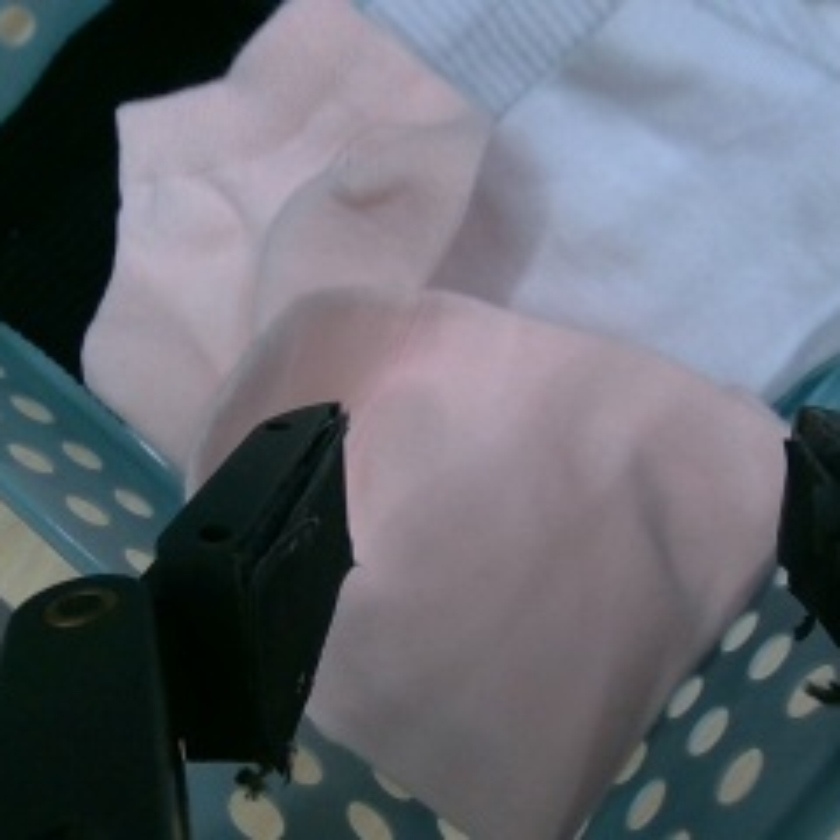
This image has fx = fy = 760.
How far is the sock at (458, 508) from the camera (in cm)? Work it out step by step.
Physical size ≈ 9.8 cm
Opposite edges: (245, 356), (686, 671)
Size in the image = √((686 - 245)² + (671 - 356)²) = 542 px
Distance = focal length · physical size / size in the image = 760 · 9.8 / 542 = 13.7 cm
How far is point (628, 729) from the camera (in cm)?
13.7
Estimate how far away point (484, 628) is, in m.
0.139
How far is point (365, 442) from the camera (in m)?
0.140
